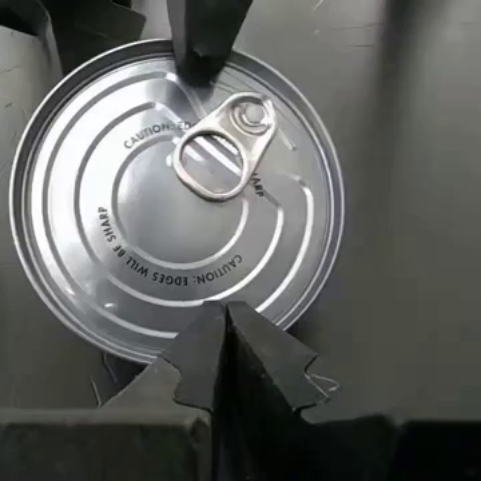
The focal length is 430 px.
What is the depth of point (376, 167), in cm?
18.2
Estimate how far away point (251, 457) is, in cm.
8.2
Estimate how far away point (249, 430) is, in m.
0.082
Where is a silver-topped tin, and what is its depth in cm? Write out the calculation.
Position in the image: (138, 249)
Opposite edges: (14, 233), (336, 155)
Apparent size = sqrt((336 - 14)**2 + (233 - 155)**2) = 331 px
Physical size ~ 9.3 cm
Distance from the camera = focal length * physical size / apparent size = 430 * 9.3 / 331 = 12.1 cm
